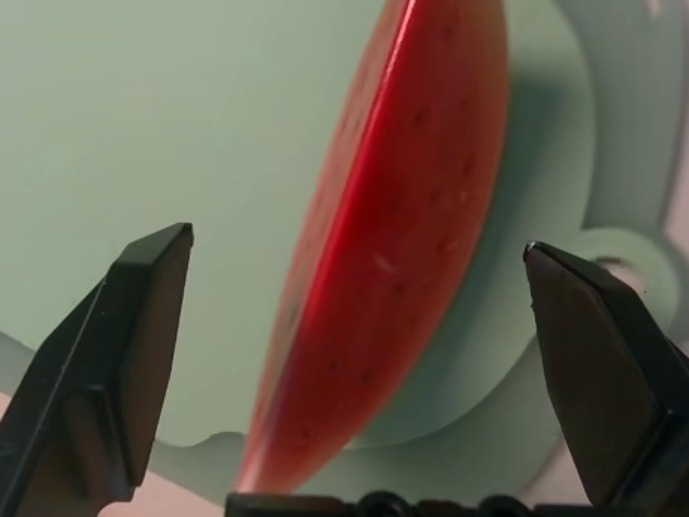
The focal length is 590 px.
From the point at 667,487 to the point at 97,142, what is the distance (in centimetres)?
18.9

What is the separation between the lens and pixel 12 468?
0.07 metres

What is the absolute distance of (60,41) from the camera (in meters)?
0.20

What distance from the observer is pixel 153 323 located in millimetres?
98

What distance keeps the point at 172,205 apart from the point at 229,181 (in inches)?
0.89

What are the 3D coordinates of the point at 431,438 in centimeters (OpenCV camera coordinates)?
(2.6, 5.5, 18.6)

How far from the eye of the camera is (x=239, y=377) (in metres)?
0.19

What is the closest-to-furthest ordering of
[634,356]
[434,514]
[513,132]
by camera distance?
[434,514] → [634,356] → [513,132]

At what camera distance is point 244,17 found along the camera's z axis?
0.599 feet

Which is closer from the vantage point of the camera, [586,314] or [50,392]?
[50,392]

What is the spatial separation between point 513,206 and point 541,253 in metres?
0.05

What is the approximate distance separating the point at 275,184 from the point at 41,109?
0.319 ft

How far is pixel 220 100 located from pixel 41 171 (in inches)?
3.03

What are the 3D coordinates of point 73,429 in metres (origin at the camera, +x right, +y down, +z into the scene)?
(-0.036, 0.023, 0.078)

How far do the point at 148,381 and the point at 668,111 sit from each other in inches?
5.76

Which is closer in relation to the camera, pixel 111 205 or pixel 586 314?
pixel 586 314

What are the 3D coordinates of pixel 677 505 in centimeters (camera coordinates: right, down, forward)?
(4.6, 3.4, 8.6)

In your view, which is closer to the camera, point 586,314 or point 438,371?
point 586,314

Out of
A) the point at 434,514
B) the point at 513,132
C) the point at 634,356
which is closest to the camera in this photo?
the point at 434,514

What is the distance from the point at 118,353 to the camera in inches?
3.26

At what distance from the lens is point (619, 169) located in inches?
6.43

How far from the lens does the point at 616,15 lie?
6.23 inches

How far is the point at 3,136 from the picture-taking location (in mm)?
212
